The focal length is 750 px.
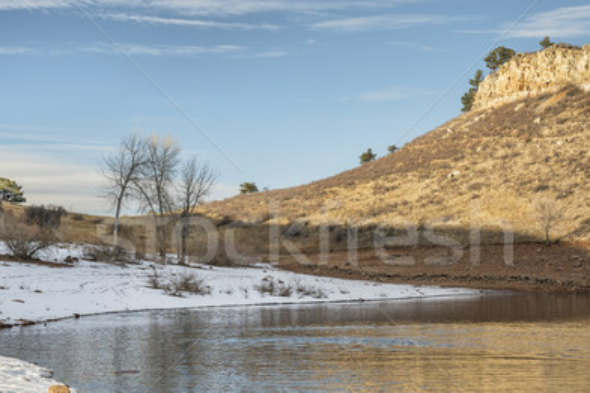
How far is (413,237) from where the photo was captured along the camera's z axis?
2975 inches

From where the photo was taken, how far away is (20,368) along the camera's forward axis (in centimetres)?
1458

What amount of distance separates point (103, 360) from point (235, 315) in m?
14.4

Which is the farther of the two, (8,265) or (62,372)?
(8,265)

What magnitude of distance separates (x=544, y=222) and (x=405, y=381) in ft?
187

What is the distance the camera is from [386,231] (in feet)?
261

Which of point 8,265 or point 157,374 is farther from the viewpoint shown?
point 8,265

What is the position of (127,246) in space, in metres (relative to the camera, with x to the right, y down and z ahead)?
(-13.68, 4.07, 61.26)

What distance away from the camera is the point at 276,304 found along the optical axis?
38.4m

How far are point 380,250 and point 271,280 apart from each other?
31.6 m

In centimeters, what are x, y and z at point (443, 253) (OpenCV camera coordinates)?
(1342, 519, 6760)

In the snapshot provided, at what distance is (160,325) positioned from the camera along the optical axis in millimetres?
25924

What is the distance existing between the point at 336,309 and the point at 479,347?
52.3ft

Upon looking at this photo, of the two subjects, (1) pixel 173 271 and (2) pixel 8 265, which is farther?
(1) pixel 173 271

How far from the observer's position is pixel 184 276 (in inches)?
1621

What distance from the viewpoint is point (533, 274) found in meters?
56.7

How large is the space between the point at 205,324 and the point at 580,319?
1405 centimetres

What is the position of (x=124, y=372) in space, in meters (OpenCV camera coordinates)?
(-3.53, 3.64, 15.39)

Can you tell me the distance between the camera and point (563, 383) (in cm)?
1367

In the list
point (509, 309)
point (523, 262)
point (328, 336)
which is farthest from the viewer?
point (523, 262)

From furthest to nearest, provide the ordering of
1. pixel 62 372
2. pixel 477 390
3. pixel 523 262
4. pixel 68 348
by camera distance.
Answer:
pixel 523 262
pixel 68 348
pixel 62 372
pixel 477 390

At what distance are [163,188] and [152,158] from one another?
2685 mm

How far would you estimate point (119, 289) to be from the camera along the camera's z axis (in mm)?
36514
